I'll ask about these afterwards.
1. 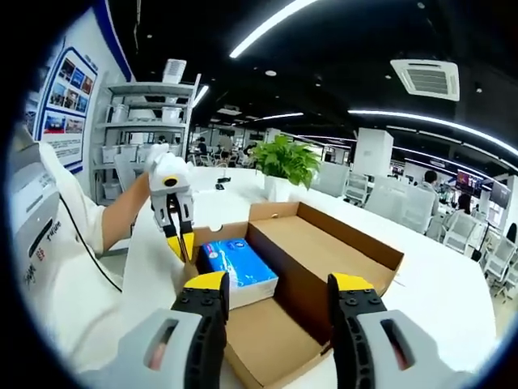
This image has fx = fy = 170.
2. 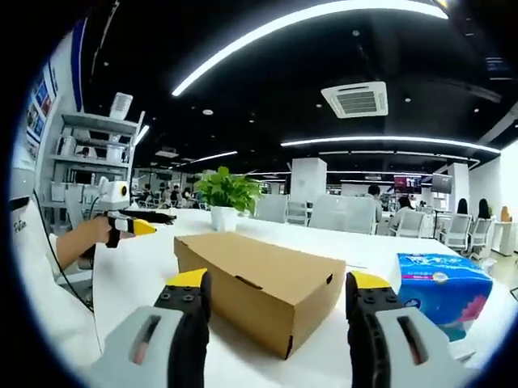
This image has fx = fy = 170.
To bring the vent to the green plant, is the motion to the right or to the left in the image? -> left
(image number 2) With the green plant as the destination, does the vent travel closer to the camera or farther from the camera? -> closer
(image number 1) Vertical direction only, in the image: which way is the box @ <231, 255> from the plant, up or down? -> down
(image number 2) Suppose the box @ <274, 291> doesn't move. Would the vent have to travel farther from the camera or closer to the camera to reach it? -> closer
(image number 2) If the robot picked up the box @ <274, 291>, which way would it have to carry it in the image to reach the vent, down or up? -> up
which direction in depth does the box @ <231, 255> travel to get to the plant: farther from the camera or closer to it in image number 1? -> farther
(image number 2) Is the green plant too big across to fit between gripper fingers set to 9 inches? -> no
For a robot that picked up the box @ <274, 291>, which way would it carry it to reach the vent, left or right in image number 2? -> right
